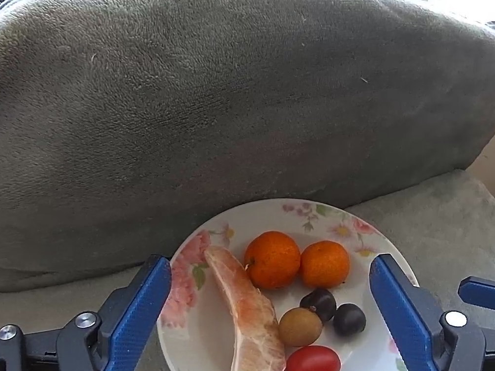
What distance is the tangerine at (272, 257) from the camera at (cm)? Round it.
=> 19 cm
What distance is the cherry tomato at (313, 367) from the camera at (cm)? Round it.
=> 15 cm
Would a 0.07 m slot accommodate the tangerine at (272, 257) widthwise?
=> Yes
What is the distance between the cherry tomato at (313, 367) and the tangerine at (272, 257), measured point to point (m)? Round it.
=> 0.08 m
